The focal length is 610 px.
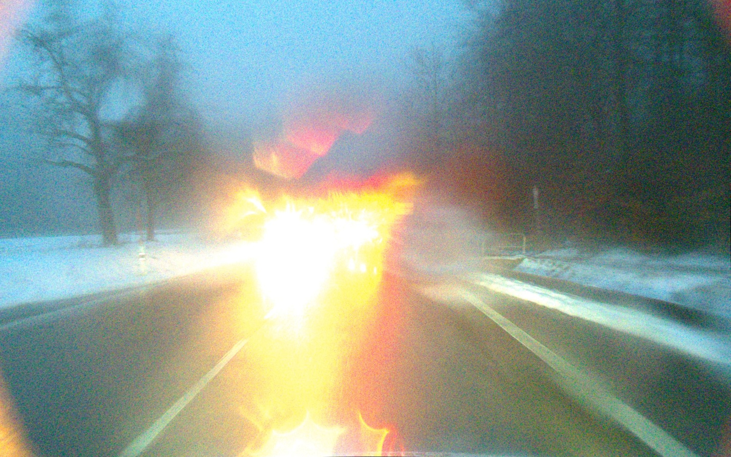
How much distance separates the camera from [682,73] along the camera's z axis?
19.0 meters

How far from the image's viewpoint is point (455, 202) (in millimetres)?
37074

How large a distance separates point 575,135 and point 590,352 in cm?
2032

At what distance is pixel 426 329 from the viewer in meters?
9.36

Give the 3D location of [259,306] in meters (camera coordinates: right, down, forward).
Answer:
(-2.18, 1.52, 11.99)

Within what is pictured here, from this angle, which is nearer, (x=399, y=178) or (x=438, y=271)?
(x=438, y=271)

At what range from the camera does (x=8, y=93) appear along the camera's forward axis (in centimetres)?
2489

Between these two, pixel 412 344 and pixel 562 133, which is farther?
pixel 562 133

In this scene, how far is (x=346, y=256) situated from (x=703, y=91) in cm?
1981

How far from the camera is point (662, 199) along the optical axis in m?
19.3

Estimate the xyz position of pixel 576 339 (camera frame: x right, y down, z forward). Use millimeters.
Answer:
(2860, 1522, 8569)

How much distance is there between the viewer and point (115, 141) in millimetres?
28367

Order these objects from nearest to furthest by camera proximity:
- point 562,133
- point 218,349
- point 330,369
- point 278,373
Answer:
point 278,373
point 330,369
point 218,349
point 562,133

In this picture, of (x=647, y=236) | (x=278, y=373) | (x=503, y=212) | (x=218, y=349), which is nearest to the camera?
(x=278, y=373)

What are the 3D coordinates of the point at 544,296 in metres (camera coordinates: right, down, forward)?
(3.55, 1.40, 12.60)

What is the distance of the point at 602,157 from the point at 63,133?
2120 cm

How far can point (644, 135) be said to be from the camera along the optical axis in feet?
62.7

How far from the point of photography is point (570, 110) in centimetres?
2651

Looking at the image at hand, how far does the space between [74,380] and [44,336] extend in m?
3.06

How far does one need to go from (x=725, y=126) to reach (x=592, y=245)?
633cm

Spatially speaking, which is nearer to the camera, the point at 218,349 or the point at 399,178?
the point at 218,349

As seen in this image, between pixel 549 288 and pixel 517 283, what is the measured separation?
2.90 feet

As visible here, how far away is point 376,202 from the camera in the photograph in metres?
73.0
